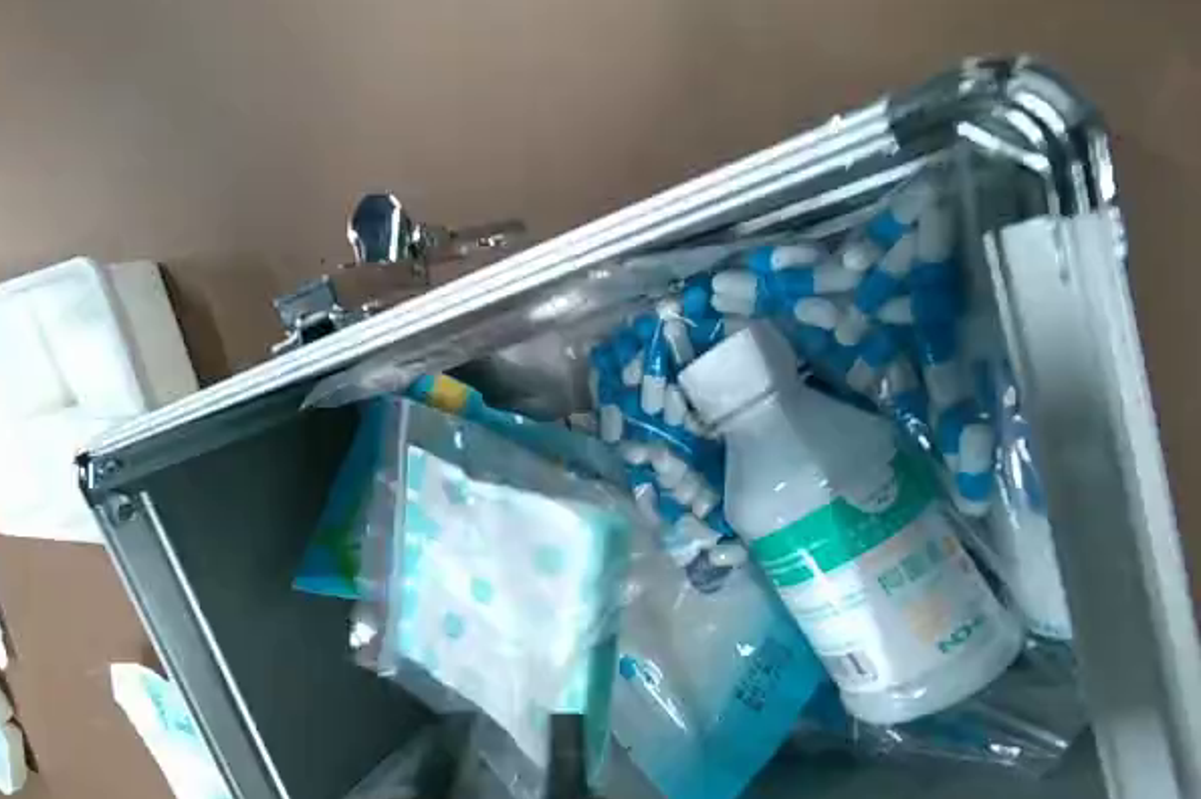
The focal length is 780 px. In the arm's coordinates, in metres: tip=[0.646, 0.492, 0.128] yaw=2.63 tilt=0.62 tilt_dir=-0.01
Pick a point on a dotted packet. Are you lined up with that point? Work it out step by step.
Dotted packet: pixel (485, 596)
Going straight down, the gripper lands at: (615, 643)
Gap right in the image ≈ -0.033 m
Gap up in the image ≈ 0.006 m
Image right, in the arm's axes = (cos(yaw), sin(yaw)) = (cos(2.63), sin(2.63)) = (-0.872, 0.490)
Image up, in the arm's axes = (-sin(yaw), cos(yaw)) = (-0.490, -0.872)
Move = gap right × image right + gap up × image up = -0.033 × (-0.872, 0.490) + 0.006 × (-0.490, -0.872) = (0.026, -0.021) m
Target = tip + move = (0.646, 0.492) + (0.026, -0.021) = (0.672, 0.471) m
Distance to move = √(0.026² + (-0.021)²) = 0.033 m
Lined up (within 0.02 m)? 0.033 ≥ 0.02, so no
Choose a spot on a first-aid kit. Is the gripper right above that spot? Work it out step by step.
First-aid kit: pixel (214, 596)
Going straight down, the gripper lands at: (615, 643)
Gap right in the image ≈ -0.132 m
Gap up in the image ≈ -0.019 m (as if seen from straight overhead; perspective puts the point's pixel above the landing spot)
Image right, in the arm's axes = (cos(yaw), sin(yaw)) = (cos(2.63), sin(2.63)) = (-0.872, 0.490)
Image up, in the arm's axes = (-sin(yaw), cos(yaw)) = (-0.490, -0.872)
Move = gap right × image right + gap up × image up = -0.132 × (-0.872, 0.490) + (-0.019) × (-0.490, -0.872) = (0.124, -0.048) m
Target = tip + move = (0.646, 0.492) + (0.124, -0.048) = (0.770, 0.444) m
Distance to move = √(0.124² + (-0.048)²) = 0.133 m
Lined up (within 0.02 m)? 0.133 ≥ 0.02, so no
